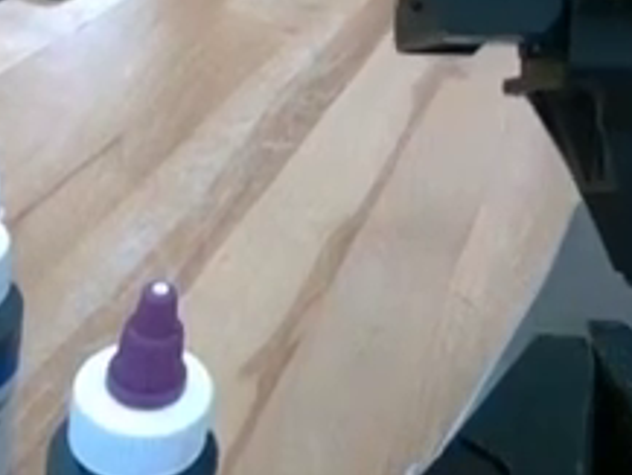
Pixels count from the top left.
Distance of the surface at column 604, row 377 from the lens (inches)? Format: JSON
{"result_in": 3.4}
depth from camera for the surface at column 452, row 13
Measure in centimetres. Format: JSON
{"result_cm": 24.3}
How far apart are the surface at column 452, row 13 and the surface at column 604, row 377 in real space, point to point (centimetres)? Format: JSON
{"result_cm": 17.2}
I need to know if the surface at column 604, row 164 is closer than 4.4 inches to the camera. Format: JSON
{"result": false}
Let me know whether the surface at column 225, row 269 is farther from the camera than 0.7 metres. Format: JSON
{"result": false}
